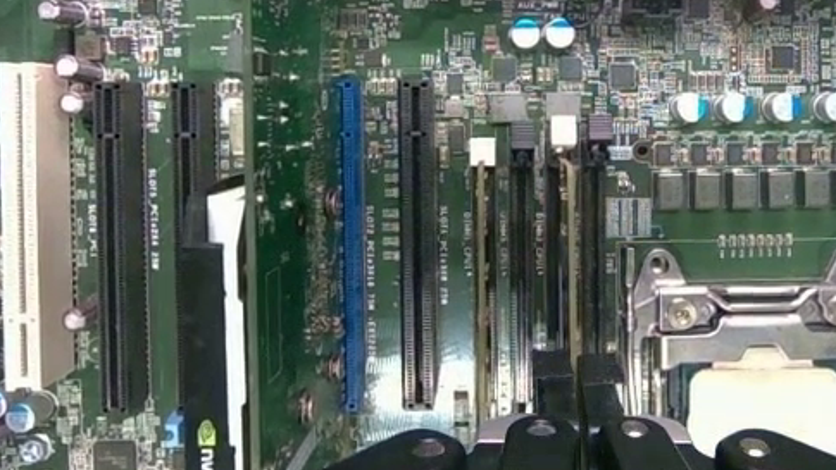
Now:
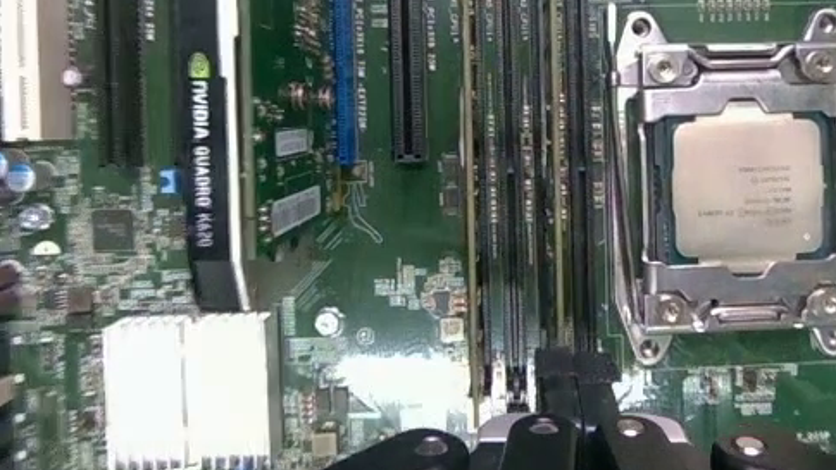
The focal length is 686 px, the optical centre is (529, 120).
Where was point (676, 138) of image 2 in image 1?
[692, 385]
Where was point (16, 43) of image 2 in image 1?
[18, 287]
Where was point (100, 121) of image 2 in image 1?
[104, 358]
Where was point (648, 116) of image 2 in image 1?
[664, 362]
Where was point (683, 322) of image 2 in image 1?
out of view
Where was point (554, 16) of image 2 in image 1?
[571, 251]
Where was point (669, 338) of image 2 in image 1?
out of view
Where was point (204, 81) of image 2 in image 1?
[210, 448]
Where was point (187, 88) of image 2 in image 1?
[192, 454]
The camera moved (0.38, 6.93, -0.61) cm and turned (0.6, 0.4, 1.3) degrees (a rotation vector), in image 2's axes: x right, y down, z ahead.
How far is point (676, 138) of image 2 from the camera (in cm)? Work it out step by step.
In image 1: (692, 385)
Lens distortion: small
With the camera's turn undone = (692, 385) rotated by (-0.6, -0.4, -1.3) degrees = (694, 389)
Shift in y = 389 - 138 = 251 px
Pixels from centre = 389 - 120 = 269 px
Depth = (focal length * move down - pixels from centre * move ahead) / shift = (686 * 6.93 - 269 * (-0.61)) / 251 = (4753.98 - (-164.09)) / 251 = 4918.07 / 251 = 19.6 cm
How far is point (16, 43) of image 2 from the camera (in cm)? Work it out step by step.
In image 1: (18, 287)
Lens distortion: too large to triangulate
Estimated depth ~ 17.9 cm
